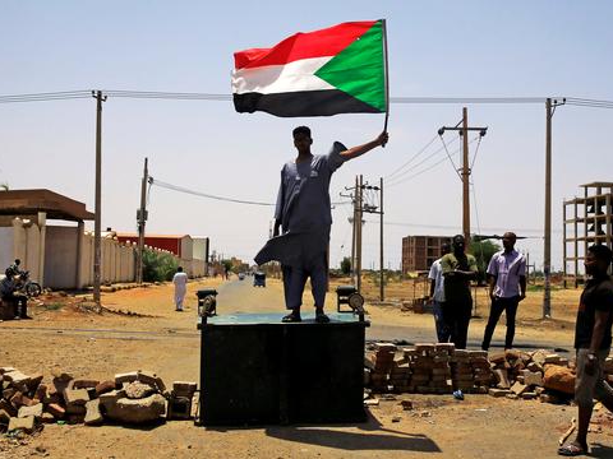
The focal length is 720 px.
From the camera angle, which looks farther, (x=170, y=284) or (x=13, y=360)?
(x=170, y=284)

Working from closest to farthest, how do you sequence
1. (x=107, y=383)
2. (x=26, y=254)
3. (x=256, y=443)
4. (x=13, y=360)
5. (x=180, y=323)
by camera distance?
1. (x=256, y=443)
2. (x=107, y=383)
3. (x=13, y=360)
4. (x=180, y=323)
5. (x=26, y=254)

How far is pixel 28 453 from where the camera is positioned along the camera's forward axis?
5863mm

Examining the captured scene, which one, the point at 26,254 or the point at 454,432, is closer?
the point at 454,432

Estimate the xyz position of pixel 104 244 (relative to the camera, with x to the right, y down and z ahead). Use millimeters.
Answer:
(-12492, 907, 45184)

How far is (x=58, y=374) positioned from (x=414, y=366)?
3.92 meters

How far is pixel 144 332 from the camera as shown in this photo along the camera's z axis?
57.3 ft

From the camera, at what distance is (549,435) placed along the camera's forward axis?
6.35 m

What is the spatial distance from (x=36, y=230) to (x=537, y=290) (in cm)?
4239

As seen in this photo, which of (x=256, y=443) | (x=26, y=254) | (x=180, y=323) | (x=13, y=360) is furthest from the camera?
(x=26, y=254)

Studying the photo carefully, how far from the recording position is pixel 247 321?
691cm

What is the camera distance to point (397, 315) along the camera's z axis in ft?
91.4

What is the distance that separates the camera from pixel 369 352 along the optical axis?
1161 centimetres

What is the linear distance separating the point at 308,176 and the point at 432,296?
14.6ft

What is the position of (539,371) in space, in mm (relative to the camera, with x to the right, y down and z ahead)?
(2752, 1682, 8385)

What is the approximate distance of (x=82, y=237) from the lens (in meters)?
36.4

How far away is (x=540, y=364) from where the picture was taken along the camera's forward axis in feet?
28.1

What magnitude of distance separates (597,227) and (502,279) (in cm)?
6637

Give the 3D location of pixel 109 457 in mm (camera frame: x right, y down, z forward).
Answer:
(-1538, 1780, 5706)

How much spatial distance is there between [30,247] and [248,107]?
1060 inches

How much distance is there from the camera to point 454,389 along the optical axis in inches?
331

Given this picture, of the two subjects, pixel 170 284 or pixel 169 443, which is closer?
pixel 169 443

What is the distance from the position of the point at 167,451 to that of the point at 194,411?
1385 millimetres
